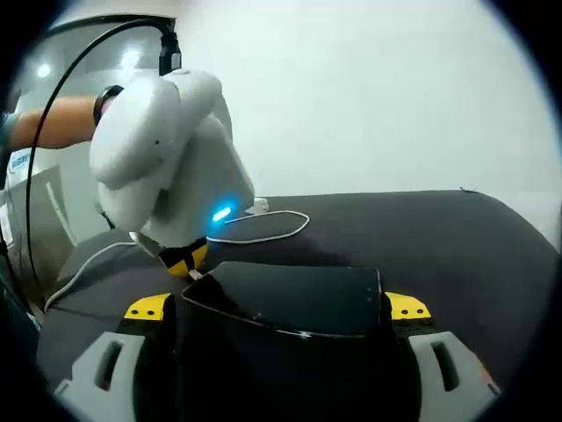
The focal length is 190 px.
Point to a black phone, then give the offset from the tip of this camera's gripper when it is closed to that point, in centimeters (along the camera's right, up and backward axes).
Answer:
(281, 303), offset (-1.0, -1.0, 0.8)

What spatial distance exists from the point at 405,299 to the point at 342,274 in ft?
0.203

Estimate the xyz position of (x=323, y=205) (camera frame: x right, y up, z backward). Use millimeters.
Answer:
(95, 12, -400)

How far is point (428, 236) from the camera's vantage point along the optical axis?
16.8 cm

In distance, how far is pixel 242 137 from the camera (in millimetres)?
642

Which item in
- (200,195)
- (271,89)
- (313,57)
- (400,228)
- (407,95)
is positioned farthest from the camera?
(271,89)

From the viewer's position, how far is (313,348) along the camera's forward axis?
0.267ft

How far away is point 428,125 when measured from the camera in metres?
0.304

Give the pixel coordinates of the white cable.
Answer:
(274, 237)

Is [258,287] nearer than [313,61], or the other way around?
[258,287]

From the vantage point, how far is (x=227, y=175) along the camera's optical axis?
0.244 ft

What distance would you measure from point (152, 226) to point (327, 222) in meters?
0.262

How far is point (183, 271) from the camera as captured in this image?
16.8 centimetres

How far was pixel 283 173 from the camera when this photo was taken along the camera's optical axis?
1.939ft

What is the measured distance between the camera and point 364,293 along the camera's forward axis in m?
0.110

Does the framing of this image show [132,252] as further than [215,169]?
Yes

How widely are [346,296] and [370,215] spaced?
8.06 inches

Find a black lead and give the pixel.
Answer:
(41, 123)

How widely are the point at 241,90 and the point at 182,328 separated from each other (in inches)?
28.49

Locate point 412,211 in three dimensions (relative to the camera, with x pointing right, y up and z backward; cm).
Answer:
(22.4, -0.1, -25.8)
